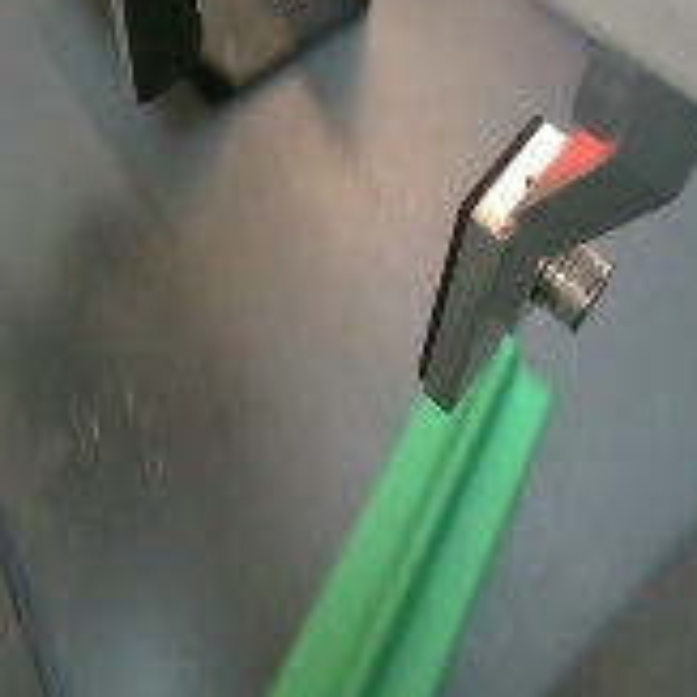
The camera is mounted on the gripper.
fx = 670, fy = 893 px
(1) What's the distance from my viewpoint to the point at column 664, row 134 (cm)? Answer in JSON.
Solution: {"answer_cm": 8.8}
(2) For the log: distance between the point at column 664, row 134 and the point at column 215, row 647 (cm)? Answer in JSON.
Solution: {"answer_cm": 15.7}
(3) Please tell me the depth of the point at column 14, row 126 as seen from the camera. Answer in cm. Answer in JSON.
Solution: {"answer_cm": 26.9}
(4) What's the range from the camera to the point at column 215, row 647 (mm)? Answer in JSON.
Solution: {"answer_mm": 194}
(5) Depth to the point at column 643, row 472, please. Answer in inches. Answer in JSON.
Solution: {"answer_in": 9.1}
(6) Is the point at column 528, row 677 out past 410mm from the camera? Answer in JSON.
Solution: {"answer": false}
